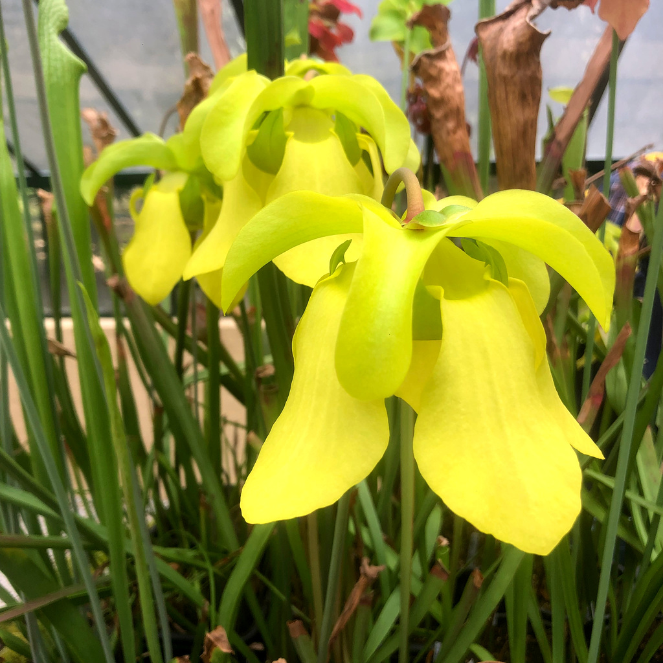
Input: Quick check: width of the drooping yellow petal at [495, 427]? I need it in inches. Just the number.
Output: 1.0
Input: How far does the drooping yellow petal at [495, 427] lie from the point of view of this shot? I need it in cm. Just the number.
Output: 11.1
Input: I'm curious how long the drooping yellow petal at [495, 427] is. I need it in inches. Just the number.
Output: 1.9
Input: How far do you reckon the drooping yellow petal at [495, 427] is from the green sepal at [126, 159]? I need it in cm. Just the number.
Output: 15.5
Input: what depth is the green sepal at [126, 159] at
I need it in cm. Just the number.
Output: 20.1
